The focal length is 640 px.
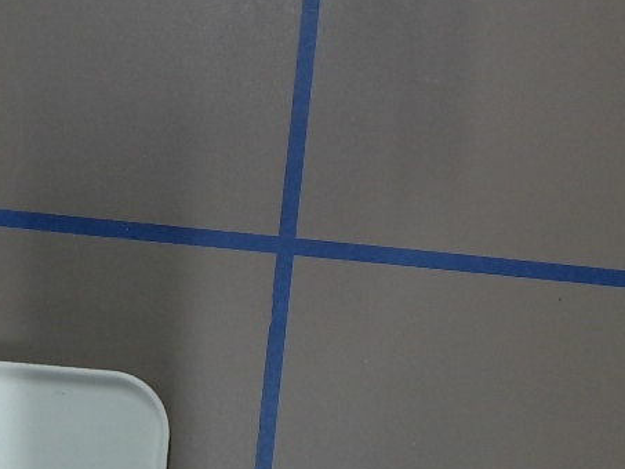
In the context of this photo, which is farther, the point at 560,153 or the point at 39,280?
the point at 560,153

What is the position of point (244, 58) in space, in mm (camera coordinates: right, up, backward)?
(-39, 102, -372)

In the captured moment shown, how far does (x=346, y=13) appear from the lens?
378 mm

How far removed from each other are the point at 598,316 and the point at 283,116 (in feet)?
0.722

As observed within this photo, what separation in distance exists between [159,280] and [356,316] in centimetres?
11.7

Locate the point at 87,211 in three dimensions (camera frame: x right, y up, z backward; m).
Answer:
(-0.130, 0.013, -0.362)

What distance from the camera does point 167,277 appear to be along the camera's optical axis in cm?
36.4

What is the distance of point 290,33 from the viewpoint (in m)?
0.375

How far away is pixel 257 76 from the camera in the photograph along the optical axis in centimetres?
37.3

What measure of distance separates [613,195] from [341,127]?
6.52 inches

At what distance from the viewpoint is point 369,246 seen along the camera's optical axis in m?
0.375

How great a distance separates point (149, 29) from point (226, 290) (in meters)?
0.157

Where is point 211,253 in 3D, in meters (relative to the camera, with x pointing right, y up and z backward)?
(-0.059, -0.011, -0.367)

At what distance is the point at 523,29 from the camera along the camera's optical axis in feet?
1.270

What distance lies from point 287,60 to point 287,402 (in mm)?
199

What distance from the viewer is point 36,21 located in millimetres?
363

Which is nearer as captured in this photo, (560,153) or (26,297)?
(26,297)

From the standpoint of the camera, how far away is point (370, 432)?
0.372 meters

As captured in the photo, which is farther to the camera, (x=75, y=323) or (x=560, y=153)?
(x=560, y=153)

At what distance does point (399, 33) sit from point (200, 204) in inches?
6.01

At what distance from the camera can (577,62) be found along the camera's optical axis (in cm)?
38.9
